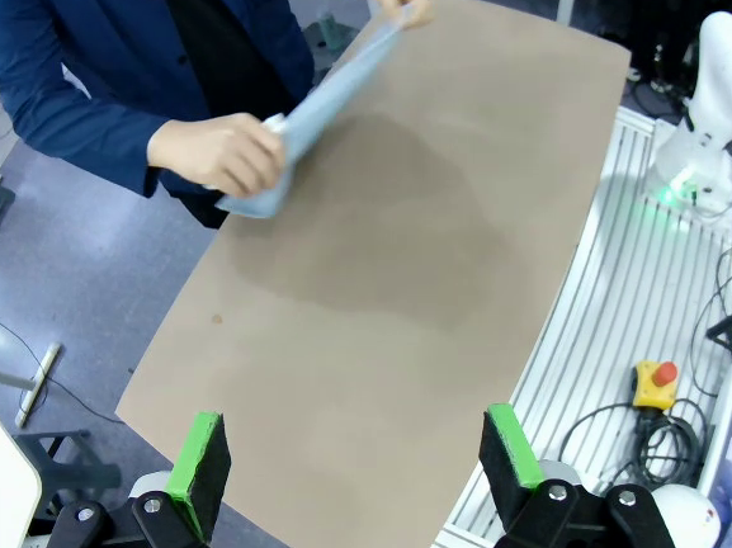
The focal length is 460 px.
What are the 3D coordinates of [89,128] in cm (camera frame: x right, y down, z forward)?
(-37.5, -20.3, 53.0)

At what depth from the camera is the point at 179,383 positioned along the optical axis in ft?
2.468

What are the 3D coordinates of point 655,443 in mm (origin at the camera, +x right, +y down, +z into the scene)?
(540, 307, 697)

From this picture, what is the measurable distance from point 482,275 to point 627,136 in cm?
57.7

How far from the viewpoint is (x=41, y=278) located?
2.059 m

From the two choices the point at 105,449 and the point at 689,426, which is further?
the point at 105,449

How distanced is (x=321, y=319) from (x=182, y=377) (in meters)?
0.274

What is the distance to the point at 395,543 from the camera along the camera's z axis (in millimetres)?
603

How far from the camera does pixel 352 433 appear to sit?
0.677m

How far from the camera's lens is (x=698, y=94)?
67.6 cm

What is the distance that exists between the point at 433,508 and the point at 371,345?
0.271 metres

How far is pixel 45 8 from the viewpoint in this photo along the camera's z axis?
0.500 meters

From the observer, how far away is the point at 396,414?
26.66 inches

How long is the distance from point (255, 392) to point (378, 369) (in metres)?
0.207

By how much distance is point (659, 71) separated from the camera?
1655 mm

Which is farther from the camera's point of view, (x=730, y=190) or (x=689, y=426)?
(x=730, y=190)

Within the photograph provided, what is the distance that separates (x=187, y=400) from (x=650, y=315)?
2.904 feet

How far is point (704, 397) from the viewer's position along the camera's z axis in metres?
0.710

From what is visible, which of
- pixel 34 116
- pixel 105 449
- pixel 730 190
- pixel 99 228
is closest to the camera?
pixel 34 116

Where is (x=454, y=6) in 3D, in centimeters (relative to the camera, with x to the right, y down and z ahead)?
(21.8, -64.9, 97.7)

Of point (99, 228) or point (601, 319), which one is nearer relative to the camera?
point (601, 319)

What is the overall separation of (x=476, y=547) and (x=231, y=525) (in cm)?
116.1

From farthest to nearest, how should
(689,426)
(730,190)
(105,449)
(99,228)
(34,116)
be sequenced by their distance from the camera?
(99,228) → (105,449) → (730,190) → (689,426) → (34,116)
